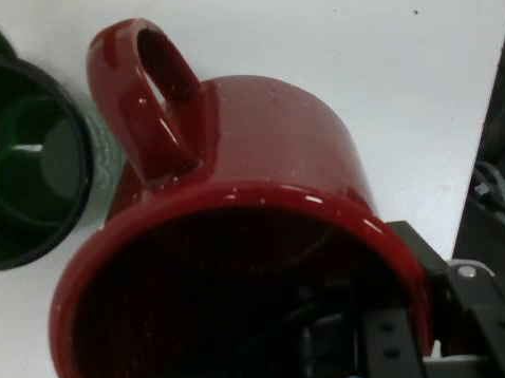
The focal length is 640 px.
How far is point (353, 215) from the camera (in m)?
0.137
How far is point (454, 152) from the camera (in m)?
0.344
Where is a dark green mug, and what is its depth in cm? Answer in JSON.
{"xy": [13, 175], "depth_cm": 33.5}
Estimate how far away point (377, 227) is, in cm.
14.0
